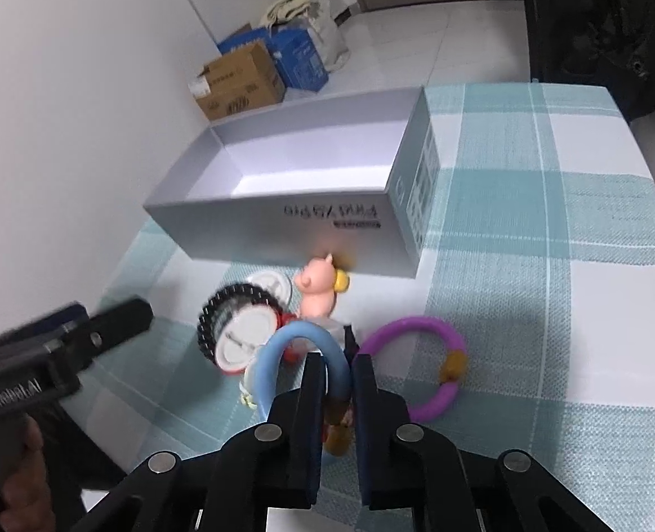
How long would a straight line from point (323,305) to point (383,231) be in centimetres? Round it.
Roughly 5 centimeters
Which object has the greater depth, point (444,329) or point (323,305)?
Point (323,305)
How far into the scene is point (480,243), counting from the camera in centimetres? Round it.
Roughly 18 centimeters
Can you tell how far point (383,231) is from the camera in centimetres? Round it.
Roughly 16 centimeters
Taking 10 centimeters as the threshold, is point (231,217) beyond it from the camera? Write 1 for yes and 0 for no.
1
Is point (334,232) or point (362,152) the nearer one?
Point (334,232)
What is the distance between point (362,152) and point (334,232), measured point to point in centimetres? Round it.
Roughly 10 centimeters
